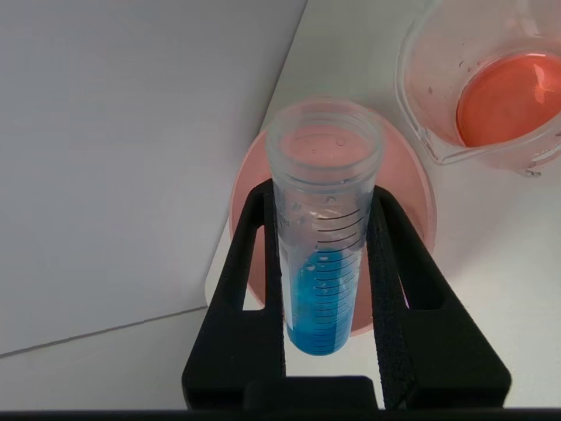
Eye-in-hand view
> In the actual world, the spot at pixel x=184, y=230 is how far from the spot at pixel x=400, y=308?
302 millimetres
> Distance of the spot at pixel x=400, y=308 from the lens?
78 millimetres
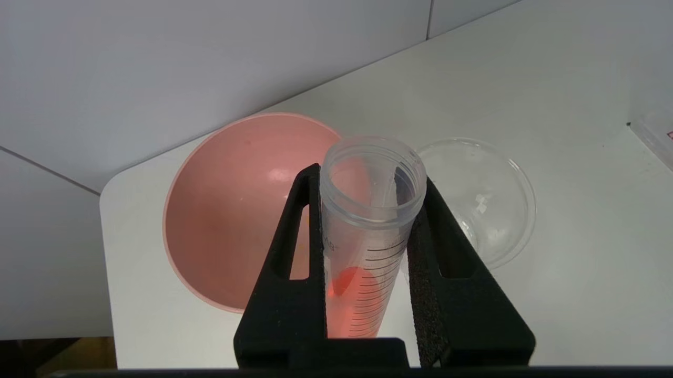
> In the actual world, the spot at pixel x=286, y=142 is how far from the tube at pixel x=363, y=246?
194 millimetres
> Distance of the spot at pixel x=286, y=142 from the lens?
283 millimetres
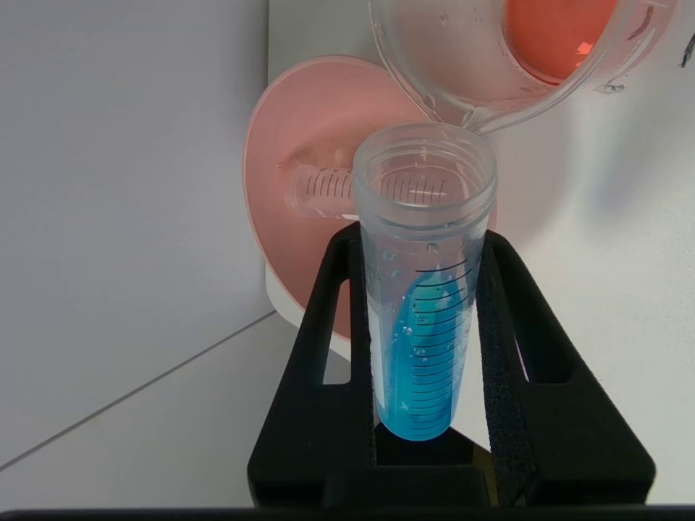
> In the actual world, the spot at pixel x=287, y=270 is how far from the emptied tube at pixel x=327, y=192?
58 millimetres
> Distance of the spot at pixel x=39, y=452 from the lens?
320 millimetres
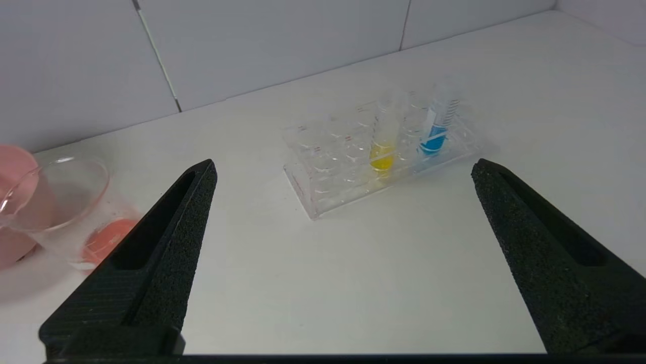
> In the actual world, the spot at pixel x=504, y=294 is how far from the spot at pixel x=417, y=291?
86 millimetres
> Distance of the spot at pixel x=276, y=54 from the lens?
496 millimetres
